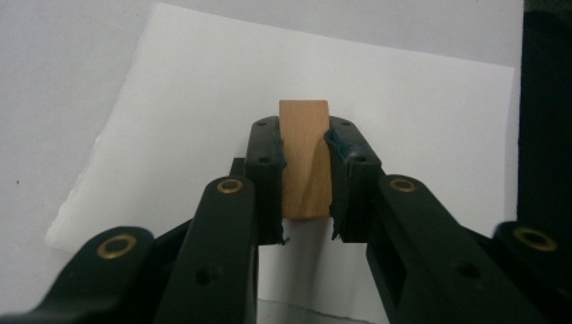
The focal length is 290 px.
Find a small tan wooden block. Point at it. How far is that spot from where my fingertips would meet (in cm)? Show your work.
Where the fingertips would meet: pixel (299, 149), depth ≈ 10.8 cm
Small tan wooden block: pixel (304, 114), depth ≈ 9.9 cm
Forward = object depth − fingertip depth = 9.9 − 10.8 = -0.9 cm
Right of the fingertips ≈ 0.1 cm
Down from the fingertips ≈ -1.2 cm
Distance = √(forward² + right² + down²) = √((-0.9)² + 0.1² + (-1.2)²) = 1.5 cm
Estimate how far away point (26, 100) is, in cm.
11.2
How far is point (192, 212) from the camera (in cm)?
10.4
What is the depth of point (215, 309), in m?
0.045
